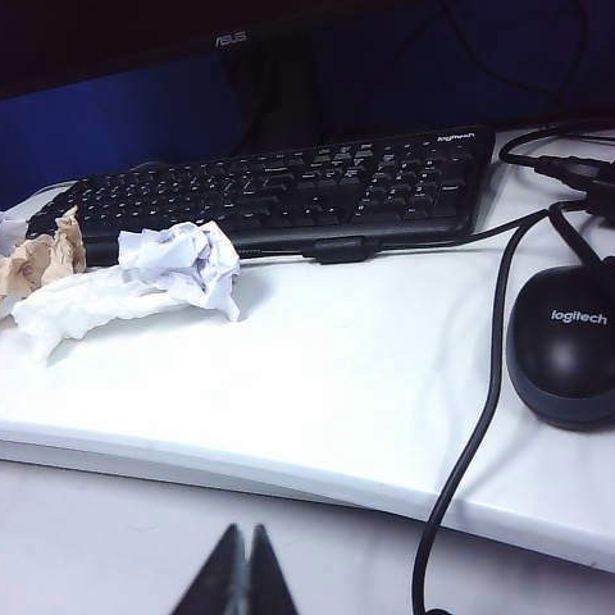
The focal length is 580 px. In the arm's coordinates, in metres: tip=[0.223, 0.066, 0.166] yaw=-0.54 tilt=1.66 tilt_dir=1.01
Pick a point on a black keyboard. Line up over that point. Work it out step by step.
Black keyboard: at (278, 194)
Spot straight below the gripper: below the image
Error right in the image: about -0.028 m
Error up in the image: about 0.387 m
Image right, in the arm's axes = (cos(yaw), sin(yaw)) = (cos(-0.54), sin(-0.54)) = (0.858, -0.514)
Image up, in the arm's axes = (-sin(yaw), cos(yaw)) = (0.514, 0.858)
Move = error right * image right + error up * image up = -0.028 * (0.858, -0.514) + 0.387 * (0.514, 0.858) = (0.175, 0.346) m
Goal = tip + move = (0.223, 0.066) + (0.175, 0.346) = (0.398, 0.412) m
Distance to move = sqrt(0.175^2 + 0.346^2) = 0.388 m
Lined up before the move (within 0.02 m)? 0.388 >= 0.02, so no
